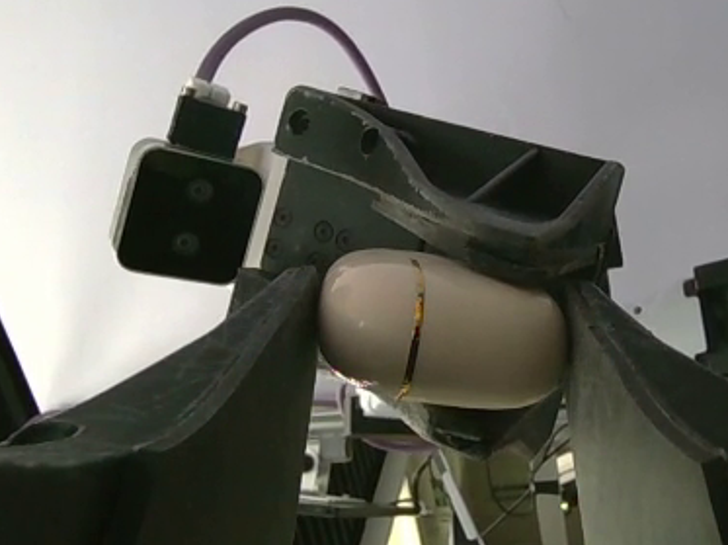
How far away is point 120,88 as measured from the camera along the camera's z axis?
2.597 feet

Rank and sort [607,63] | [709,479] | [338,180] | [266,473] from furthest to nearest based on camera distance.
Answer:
[607,63], [338,180], [266,473], [709,479]

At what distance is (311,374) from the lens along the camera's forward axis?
5.38 inches

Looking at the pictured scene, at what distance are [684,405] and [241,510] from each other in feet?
0.17

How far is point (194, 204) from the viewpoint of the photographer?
0.26 meters

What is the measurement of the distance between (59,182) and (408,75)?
40.2 centimetres

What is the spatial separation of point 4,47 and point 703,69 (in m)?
0.69

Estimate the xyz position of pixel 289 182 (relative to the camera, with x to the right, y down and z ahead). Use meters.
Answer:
(-0.022, -0.028, 0.235)

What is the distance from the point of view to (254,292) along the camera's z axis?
0.756 feet

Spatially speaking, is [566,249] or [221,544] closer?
[221,544]

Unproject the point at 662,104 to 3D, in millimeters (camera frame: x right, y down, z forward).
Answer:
(282, -158, 685)

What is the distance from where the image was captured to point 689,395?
84mm

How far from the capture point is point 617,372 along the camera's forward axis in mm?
93

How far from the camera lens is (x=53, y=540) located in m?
0.06

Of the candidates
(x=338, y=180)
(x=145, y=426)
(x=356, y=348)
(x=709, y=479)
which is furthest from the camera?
(x=338, y=180)

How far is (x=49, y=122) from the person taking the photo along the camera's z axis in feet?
2.71

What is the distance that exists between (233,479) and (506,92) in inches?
26.27

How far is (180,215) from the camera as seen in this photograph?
0.26m

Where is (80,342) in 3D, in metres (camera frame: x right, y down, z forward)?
(-0.328, 0.080, 0.947)

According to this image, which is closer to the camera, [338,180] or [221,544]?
[221,544]

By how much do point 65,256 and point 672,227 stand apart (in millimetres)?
661

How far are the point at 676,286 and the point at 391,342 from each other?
0.70 metres

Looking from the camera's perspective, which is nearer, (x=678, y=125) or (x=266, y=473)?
(x=266, y=473)
